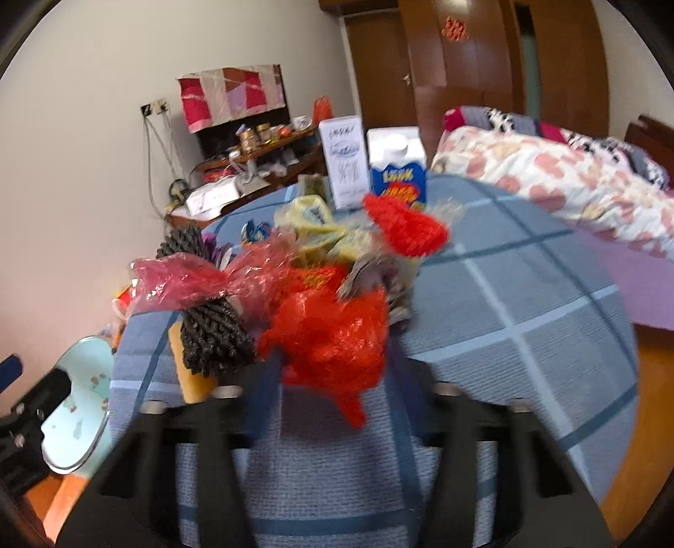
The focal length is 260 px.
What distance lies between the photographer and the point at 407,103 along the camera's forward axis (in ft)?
9.71

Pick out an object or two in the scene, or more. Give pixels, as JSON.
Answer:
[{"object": "bed", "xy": [568, 177]}]

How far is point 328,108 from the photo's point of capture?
5.596 ft

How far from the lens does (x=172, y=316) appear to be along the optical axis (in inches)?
9.55

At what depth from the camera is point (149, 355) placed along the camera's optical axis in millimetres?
201

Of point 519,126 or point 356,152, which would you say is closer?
point 356,152

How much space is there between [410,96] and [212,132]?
291.0 cm

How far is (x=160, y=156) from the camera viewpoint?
110.8 cm

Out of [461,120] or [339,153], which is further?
[461,120]

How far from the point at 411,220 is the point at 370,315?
8.2cm

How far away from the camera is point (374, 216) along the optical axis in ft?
0.71

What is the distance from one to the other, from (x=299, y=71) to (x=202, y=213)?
6.795 ft

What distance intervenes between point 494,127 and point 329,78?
93.36 inches

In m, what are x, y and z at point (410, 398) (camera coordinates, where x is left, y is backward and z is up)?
(-0.027, -0.081, -0.042)

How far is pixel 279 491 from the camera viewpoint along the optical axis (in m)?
0.11

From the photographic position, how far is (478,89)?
6.733 ft

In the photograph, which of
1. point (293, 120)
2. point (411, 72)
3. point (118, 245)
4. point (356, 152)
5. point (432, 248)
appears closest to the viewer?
point (432, 248)

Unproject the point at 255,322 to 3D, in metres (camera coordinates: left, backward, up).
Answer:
(0.046, -0.148, -0.027)
